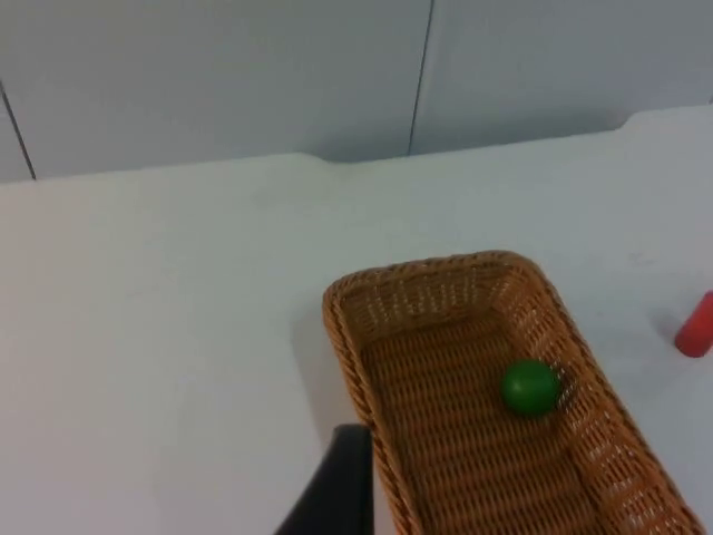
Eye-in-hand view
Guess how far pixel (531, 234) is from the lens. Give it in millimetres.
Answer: 710 millimetres
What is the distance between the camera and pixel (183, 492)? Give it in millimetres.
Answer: 494 millimetres
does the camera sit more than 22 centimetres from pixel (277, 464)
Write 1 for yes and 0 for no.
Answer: 1
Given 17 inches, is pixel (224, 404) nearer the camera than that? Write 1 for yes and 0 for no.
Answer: 0
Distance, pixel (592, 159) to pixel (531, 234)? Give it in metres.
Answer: 0.165 metres
